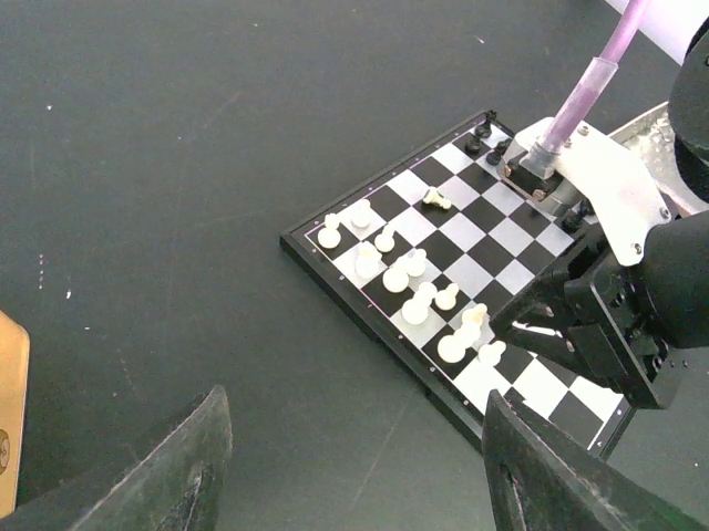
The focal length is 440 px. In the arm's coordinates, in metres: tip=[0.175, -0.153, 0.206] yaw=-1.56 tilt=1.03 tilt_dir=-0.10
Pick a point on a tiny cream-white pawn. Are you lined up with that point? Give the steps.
Tiny cream-white pawn: at (328, 237)
Where the gripper would land if lowered vertically: (299, 500)
Gap right in the image: about 0.006 m
Gap up in the image: about 0.182 m
Image right, in the arm's axes = (cos(yaw), sin(yaw)) = (cos(-1.56), sin(-1.56)) = (0.011, -1.000)
Image up, in the arm's axes = (-sin(yaw), cos(yaw)) = (1.000, 0.011)
Move = gap right * image right + gap up * image up = 0.006 * (0.011, -1.000) + 0.182 * (1.000, 0.011) = (0.182, -0.004) m
Target = tip + move = (0.175, -0.153) + (0.182, -0.004) = (0.357, -0.157) m
Length of the move = sqrt(0.182^2 + (-0.004)^2) = 0.182 m
Lined up (within 0.02 m)? 0.182 >= 0.02, so no
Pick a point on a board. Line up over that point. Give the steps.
Board: at (489, 243)
Where the gripper would land if lowered vertically: (299, 500)
Gap right in the image: about 0.145 m
Gap up in the image: about 0.198 m
Image right, in the arm's axes = (cos(yaw), sin(yaw)) = (cos(-1.56), sin(-1.56)) = (0.011, -1.000)
Image up, in the arm's axes = (-sin(yaw), cos(yaw)) = (1.000, 0.011)
Move = gap right * image right + gap up * image up = 0.145 * (0.011, -1.000) + 0.198 * (1.000, 0.011) = (0.200, -0.143) m
Target = tip + move = (0.175, -0.153) + (0.200, -0.143) = (0.375, -0.296) m
Length of the move = sqrt(0.200^2 + (-0.143)^2) = 0.246 m
Lined up before moving (within 0.02 m)? 0.246 >= 0.02, so no
